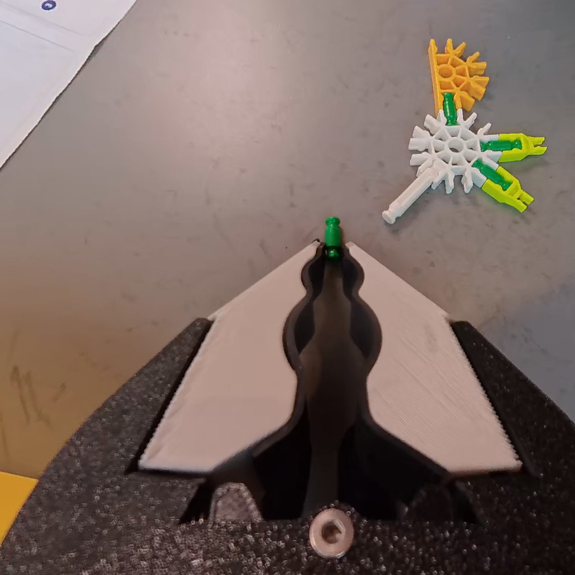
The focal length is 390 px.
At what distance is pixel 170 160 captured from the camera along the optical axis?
6.94 inches

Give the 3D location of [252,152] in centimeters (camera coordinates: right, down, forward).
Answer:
(-1.3, -5.9, 17.2)

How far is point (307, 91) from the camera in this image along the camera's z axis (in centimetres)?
17.7

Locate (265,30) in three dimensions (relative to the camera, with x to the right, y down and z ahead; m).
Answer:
(-0.008, -0.124, 0.189)

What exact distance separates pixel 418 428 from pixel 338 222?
0.100 meters

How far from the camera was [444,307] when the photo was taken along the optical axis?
0.466 ft

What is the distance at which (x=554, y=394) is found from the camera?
0.128 metres

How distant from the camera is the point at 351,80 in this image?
17.6 centimetres

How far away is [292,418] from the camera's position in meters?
0.072

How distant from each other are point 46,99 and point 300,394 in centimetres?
19.2

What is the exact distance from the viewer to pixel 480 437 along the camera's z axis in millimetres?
65

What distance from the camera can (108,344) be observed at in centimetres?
15.7

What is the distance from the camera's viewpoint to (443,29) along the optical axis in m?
0.176

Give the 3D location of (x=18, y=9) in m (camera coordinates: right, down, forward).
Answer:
(-0.128, -0.137, 0.210)

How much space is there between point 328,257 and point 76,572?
116 mm
